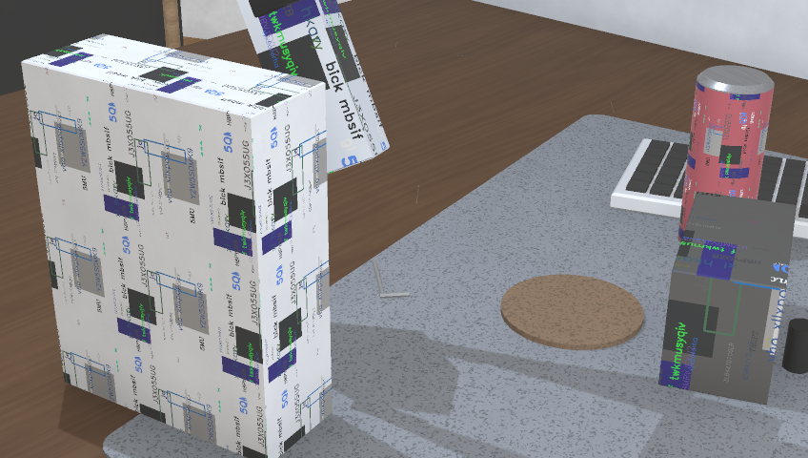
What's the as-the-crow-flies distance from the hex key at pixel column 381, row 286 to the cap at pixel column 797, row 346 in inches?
10.9
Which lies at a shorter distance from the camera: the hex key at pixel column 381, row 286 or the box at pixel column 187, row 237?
box
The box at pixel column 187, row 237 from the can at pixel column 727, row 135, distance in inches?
16.0
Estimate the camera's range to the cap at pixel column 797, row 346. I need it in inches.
28.9
